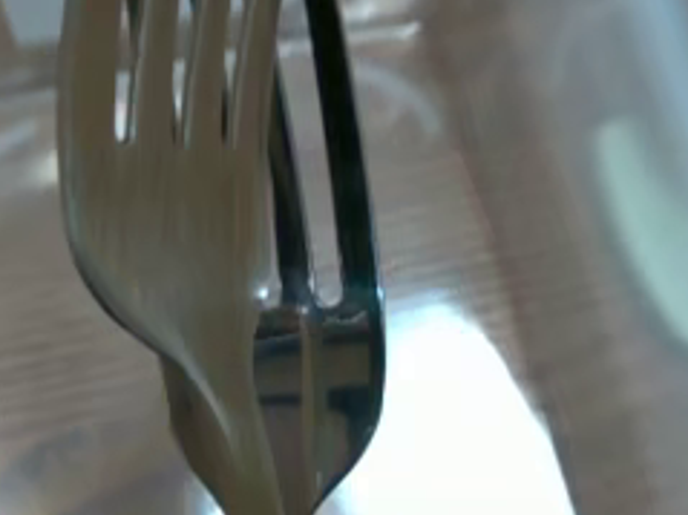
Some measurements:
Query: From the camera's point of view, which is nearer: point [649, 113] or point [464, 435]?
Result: Point [649, 113].
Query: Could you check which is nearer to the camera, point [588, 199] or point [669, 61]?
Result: Point [669, 61].
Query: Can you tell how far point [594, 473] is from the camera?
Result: 260 mm.
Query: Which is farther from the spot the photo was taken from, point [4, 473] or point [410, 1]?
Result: Point [410, 1].
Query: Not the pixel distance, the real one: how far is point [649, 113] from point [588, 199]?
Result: 92 mm.
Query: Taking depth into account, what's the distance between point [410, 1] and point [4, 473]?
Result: 183 mm.
